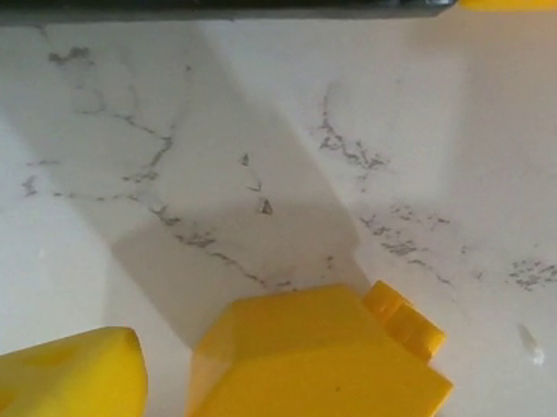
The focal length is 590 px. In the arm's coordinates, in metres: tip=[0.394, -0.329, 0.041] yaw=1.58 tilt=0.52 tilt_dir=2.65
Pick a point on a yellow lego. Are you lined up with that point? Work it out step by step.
Yellow lego: pixel (314, 401)
Going straight down, the gripper lands at: (357, 363)
Offset right in the picture ≈ -0.008 m
Offset up in the picture ≈ -0.003 m
Picture right, in the arm's axes = (cos(yaw), sin(yaw)) = (cos(1.58), sin(1.58)) = (-0.009, 1.000)
Picture up, in the arm's axes = (-sin(yaw), cos(yaw)) = (-1.000, -0.009)
Move = offset right × picture right + offset up × picture up = -0.008 × (-0.009, 1.000) + (-0.003) × (-1.000, -0.009) = (0.003, -0.008) m
New position = tip + move = (0.394, -0.329) + (0.003, -0.008) = (0.397, -0.337) m
Distance to move = √(0.003² + (-0.008)²) = 0.009 m
Lined up (within 0.02 m)? 0.009 < 0.02, so yes
